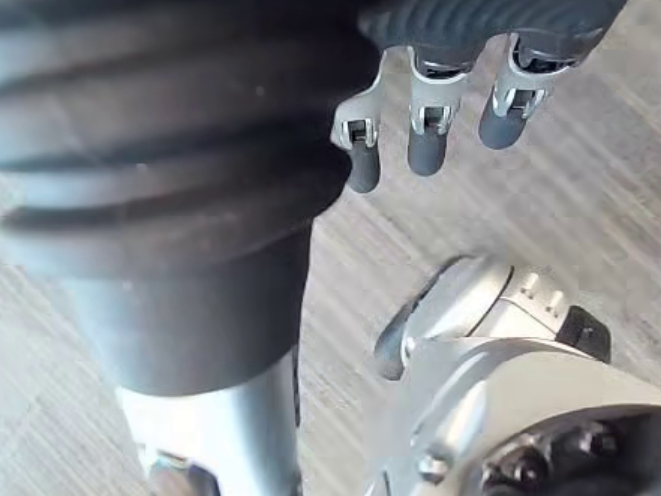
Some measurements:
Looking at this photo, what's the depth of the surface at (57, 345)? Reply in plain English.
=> The depth is 98.4 cm.
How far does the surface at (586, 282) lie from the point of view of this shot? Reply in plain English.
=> Maybe 65.2 cm.
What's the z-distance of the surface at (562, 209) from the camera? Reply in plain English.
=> 63.2 cm, roughly.
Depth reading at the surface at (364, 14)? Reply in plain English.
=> It's roughly 7.4 cm from the lens.
